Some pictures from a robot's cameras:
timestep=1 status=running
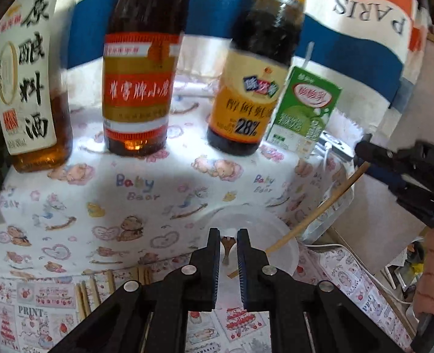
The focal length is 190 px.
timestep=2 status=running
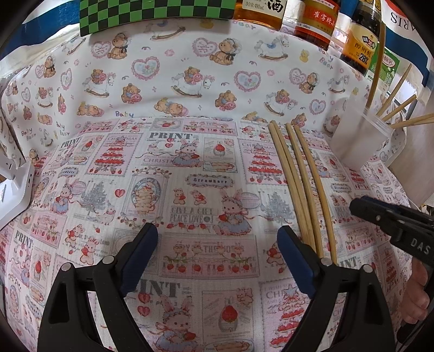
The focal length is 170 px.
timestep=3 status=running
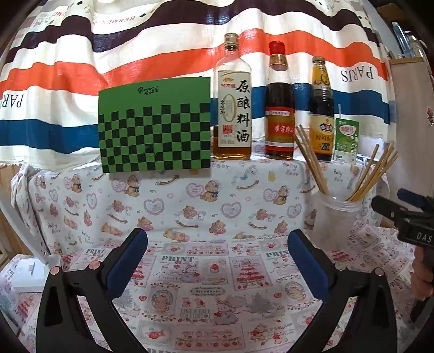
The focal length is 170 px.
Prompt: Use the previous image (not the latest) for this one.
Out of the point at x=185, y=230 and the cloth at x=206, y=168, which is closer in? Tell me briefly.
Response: The point at x=185, y=230, it seems.

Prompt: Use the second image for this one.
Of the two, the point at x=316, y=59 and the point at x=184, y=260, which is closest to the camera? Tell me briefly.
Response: Pretty sure it's the point at x=184, y=260.

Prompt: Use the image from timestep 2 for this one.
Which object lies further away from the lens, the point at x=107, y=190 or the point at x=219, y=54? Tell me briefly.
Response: The point at x=219, y=54.

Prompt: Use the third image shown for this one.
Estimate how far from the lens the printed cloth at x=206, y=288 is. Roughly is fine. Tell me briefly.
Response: Around 8 inches.

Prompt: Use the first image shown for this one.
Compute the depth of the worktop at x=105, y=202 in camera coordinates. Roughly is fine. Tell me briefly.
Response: That's 5 inches.

